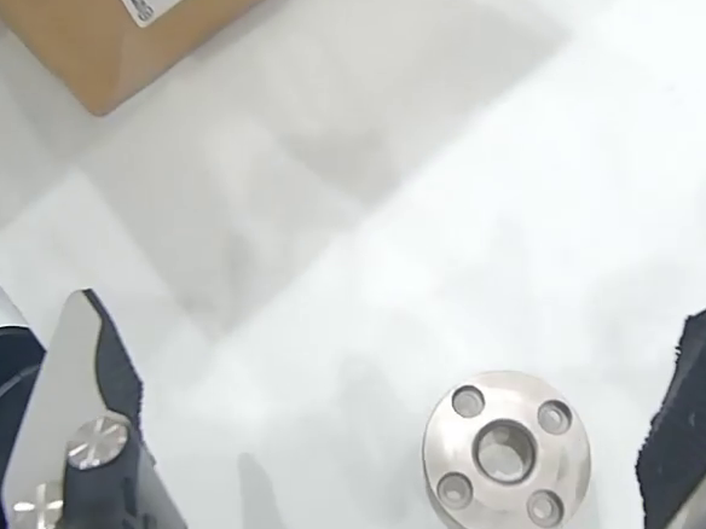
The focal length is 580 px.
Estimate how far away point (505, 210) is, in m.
0.252
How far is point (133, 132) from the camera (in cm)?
28.9
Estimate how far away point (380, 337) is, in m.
0.237
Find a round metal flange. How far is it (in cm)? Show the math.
Pixel: (508, 458)
Edges: (430, 497), (580, 422)
Span in pixels = √((580 - 430)² + (497 - 422)²) = 168 px
Real span ≈ 6.0 cm
Distance from the camera = focal length · real span / span in pixels = 580 · 6.0 / 168 = 20.7 cm
